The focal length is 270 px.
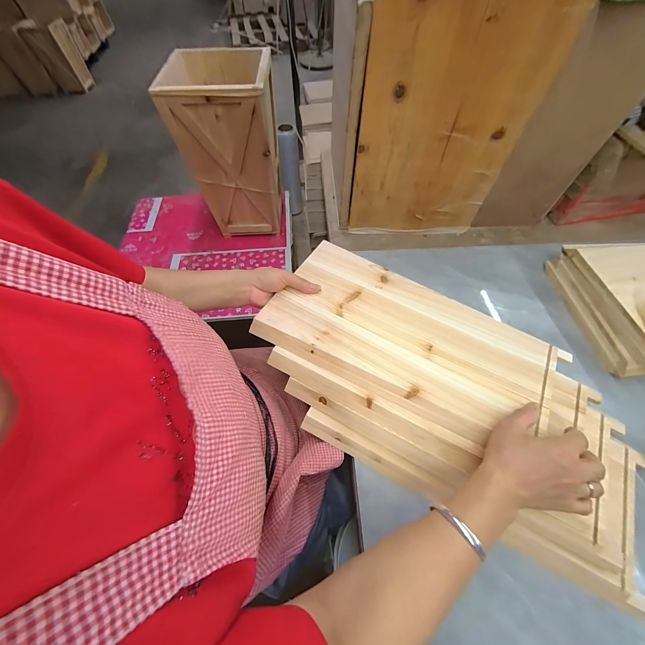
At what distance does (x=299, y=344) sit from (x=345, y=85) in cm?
93.3

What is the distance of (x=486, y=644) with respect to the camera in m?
0.305

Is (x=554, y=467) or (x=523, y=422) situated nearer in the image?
(x=554, y=467)

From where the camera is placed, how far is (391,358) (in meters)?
0.411

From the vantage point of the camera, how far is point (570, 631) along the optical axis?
12.21 inches

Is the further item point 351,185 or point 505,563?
point 351,185

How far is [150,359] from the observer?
22.8cm

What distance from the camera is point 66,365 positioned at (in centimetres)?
17.0

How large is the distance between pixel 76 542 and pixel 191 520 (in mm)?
59

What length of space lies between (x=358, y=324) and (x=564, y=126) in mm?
480

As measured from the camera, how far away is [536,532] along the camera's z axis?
34.1 centimetres

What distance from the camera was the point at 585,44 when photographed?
384 mm

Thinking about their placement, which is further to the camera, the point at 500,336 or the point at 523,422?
the point at 500,336

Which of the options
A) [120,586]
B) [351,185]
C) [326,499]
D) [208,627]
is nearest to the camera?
[120,586]

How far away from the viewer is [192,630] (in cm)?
15.3

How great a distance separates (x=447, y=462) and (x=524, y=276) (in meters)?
0.442

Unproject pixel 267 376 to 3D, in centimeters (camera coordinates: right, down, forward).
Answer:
(-11.1, 10.9, 55.5)

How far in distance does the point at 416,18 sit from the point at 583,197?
1.772 feet

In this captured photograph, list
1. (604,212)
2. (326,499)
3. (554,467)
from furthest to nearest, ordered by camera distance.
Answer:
1. (604,212)
2. (326,499)
3. (554,467)

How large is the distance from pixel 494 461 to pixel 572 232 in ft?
2.174

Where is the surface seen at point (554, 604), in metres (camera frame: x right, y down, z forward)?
(0.272, 0.331, 0.321)

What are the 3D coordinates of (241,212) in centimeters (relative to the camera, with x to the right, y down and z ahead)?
(-26.7, -36.2, 90.1)

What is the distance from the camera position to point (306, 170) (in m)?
0.970
